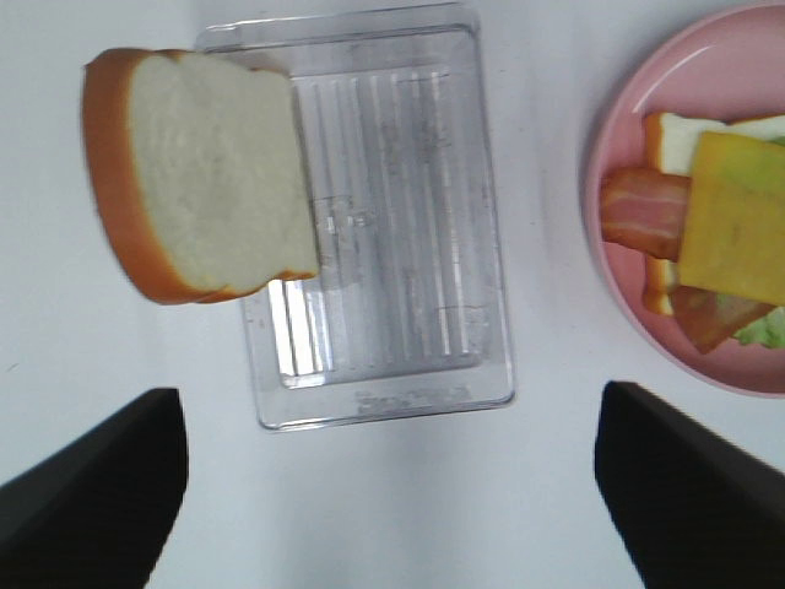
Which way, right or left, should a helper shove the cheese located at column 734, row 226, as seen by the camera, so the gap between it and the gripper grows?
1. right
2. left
1. right
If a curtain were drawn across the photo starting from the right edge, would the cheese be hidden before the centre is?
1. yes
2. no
1. yes
